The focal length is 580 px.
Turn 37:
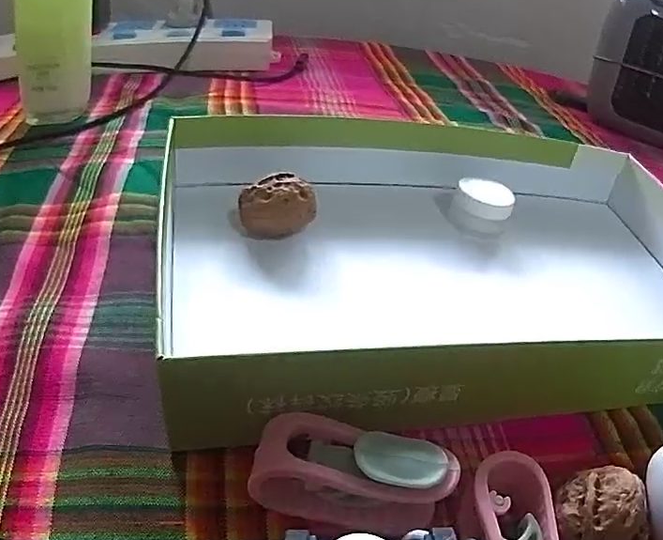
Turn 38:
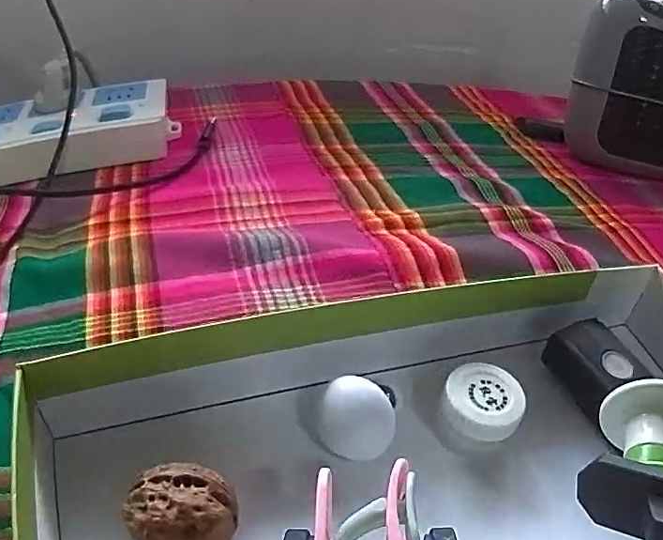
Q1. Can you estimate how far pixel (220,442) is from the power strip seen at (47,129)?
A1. 8.9 in.

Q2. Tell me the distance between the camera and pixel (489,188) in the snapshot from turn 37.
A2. 10.0 in.

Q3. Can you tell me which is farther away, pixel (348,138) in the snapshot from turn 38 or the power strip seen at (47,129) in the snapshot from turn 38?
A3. Pixel (348,138) in the snapshot from turn 38.

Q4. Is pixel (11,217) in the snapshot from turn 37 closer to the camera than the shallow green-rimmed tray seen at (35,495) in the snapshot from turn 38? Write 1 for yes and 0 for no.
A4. 0

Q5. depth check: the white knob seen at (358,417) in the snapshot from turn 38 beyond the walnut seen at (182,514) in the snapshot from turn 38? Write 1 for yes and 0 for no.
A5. 1

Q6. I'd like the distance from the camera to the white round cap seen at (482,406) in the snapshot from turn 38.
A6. 6.6 in.

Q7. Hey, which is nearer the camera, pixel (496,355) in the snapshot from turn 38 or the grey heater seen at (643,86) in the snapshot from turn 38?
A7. Pixel (496,355) in the snapshot from turn 38.

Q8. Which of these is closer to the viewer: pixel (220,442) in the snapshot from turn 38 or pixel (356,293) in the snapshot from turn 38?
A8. Pixel (220,442) in the snapshot from turn 38.

